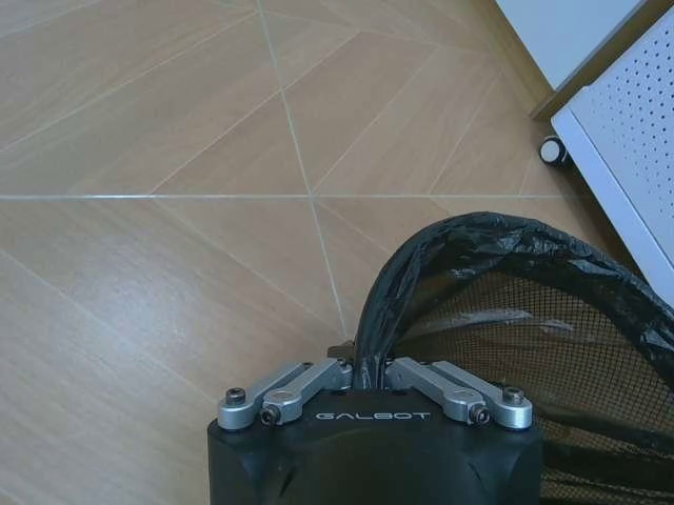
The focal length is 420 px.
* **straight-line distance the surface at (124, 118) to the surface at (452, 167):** 50.3 cm.
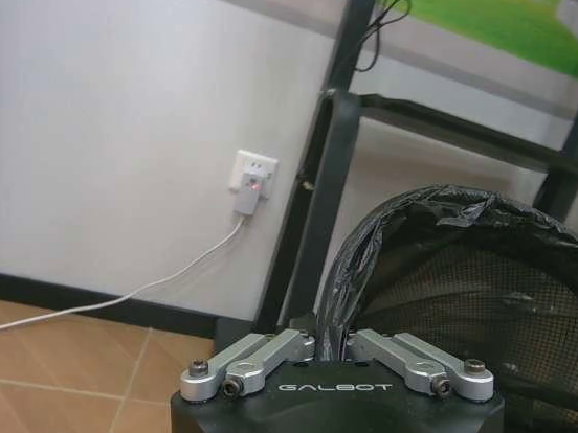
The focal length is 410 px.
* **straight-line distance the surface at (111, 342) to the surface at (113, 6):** 63.7 cm.
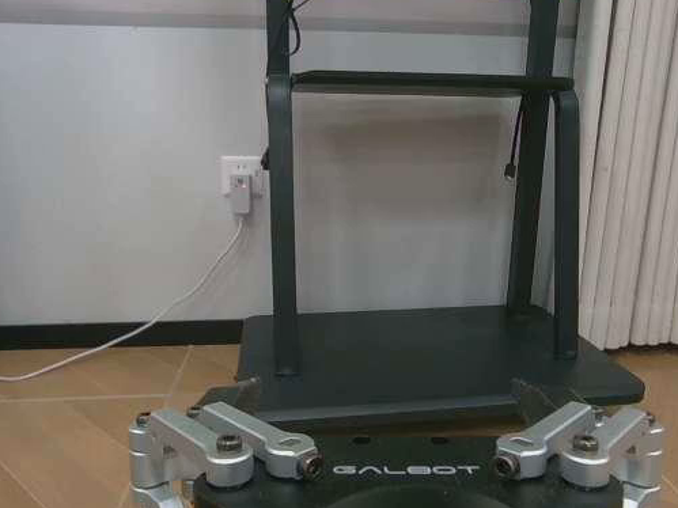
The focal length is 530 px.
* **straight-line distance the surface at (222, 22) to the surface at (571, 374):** 94.9 cm.
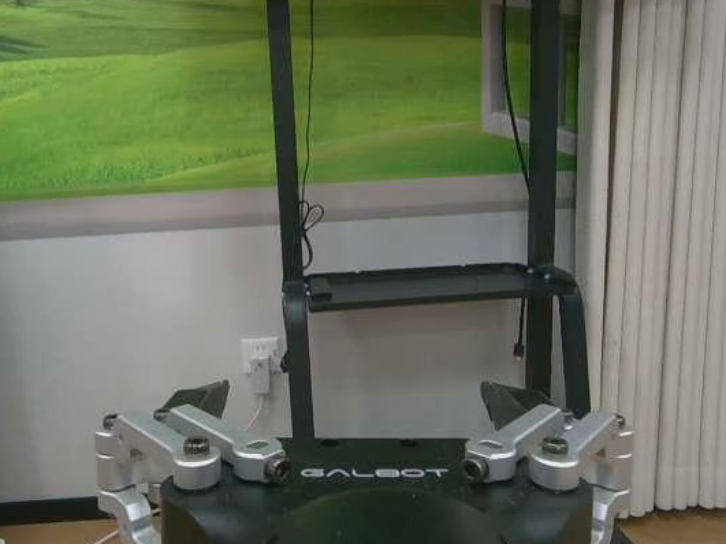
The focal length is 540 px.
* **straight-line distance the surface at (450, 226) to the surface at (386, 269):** 18.5 cm.
